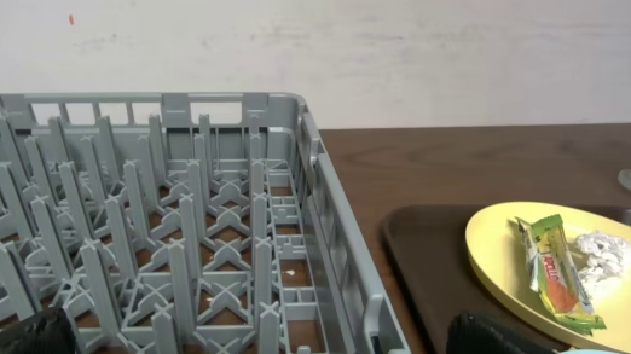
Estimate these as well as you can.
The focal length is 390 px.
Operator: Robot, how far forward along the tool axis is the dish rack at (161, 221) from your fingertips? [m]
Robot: Looks like 0.281 m.
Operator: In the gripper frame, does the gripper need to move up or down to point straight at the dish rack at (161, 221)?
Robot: For pointing at the dish rack at (161, 221), the required vertical shift in the gripper's own frame is down.
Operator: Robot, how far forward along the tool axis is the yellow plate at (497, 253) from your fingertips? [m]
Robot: Looks like 0.229 m.
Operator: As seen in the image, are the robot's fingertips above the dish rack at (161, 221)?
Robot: No.
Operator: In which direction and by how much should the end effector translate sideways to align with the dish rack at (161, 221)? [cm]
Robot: 9.9 cm left.
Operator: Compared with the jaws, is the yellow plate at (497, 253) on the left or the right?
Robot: Right, I think.
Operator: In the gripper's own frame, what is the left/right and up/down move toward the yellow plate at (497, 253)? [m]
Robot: The gripper should go 0.222 m right and 0.137 m down.
